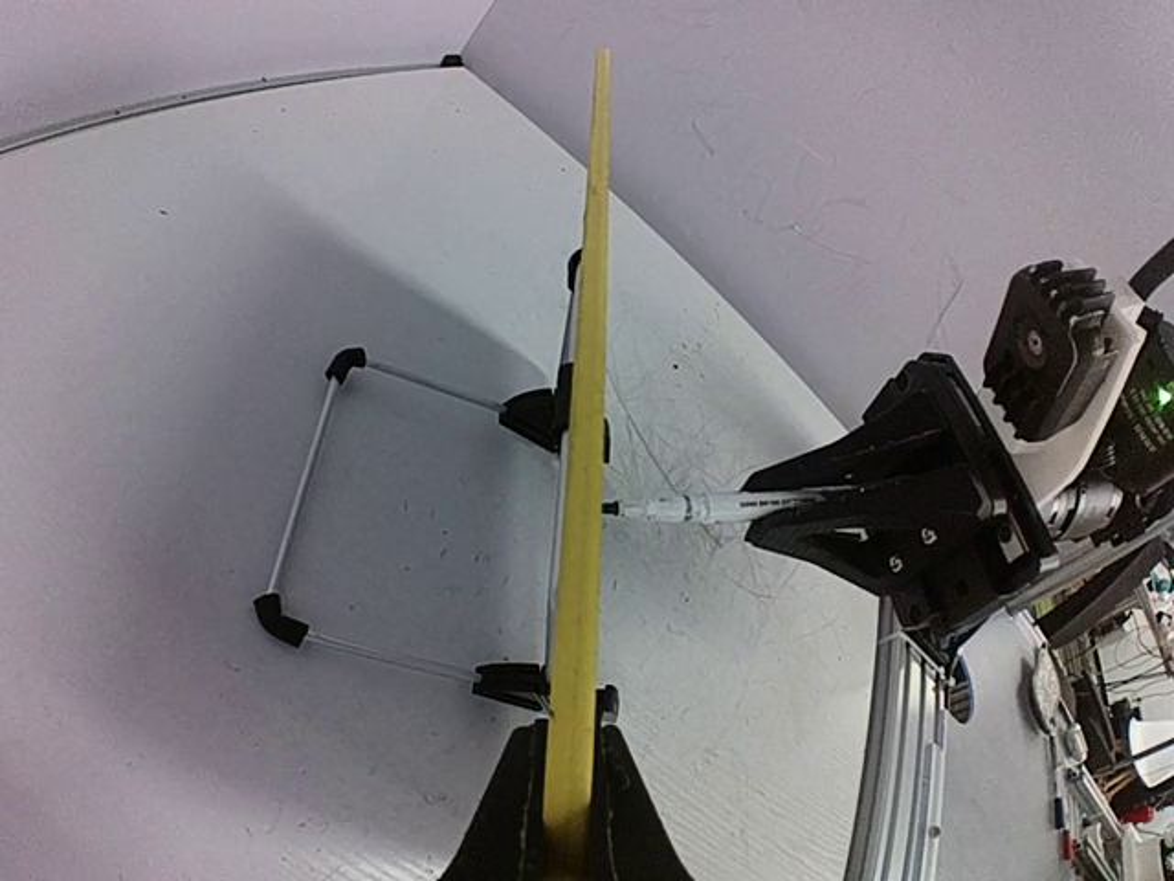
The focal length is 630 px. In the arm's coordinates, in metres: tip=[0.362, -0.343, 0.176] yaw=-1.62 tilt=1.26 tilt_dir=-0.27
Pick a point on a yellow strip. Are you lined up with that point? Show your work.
Yellow strip: at (580, 573)
Where the gripper would land, going straight down: (327, 814)
Error right in the image ≈ -0.013 m, ignoring height (the point only appears right of the landing spot because of the viewpoint)
Error up in the image ≈ 0.018 m
Image right, in the arm's axes = (cos(yaw), sin(yaw)) = (cos(-1.62), sin(-1.62)) = (-0.049, -0.999)
Image up, in the arm's axes = (-sin(yaw), cos(yaw)) = (0.999, -0.049)
Move = error right · image right + error up · image up = -0.013 · (-0.049, -0.999) + 0.018 · (0.999, -0.049) = (0.019, 0.012) m
New position = tip + move = (0.362, -0.343) + (0.019, 0.012) = (0.381, -0.331) m
Length of the move = √(0.019² + 0.012²) = 0.022 m
Lined up (within 0.02 m)? 0.022 ≥ 0.02, so no
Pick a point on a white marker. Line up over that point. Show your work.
White marker: at (707, 505)
Where the gripper would land, going straight down: (327, 814)
Error right in the image ≈ 0.063 m
Error up in the image ≈ 0.086 m
Image right, in the arm's axes = (cos(yaw), sin(yaw)) = (cos(-1.62), sin(-1.62)) = (-0.049, -0.999)
Image up, in the arm's axes = (-sin(yaw), cos(yaw)) = (0.999, -0.049)
Move = error right · image right + error up · image up = 0.063 · (-0.049, -0.999) + 0.086 · (0.999, -0.049) = (0.083, -0.067) m
New position = tip + move = (0.362, -0.343) + (0.083, -0.067) = (0.445, -0.410) m
Length of the move = √(0.083² + (-0.067)²) = 0.107 m
Lined up to begin with (within 0.02 m)? 0.107 ≥ 0.02, so no
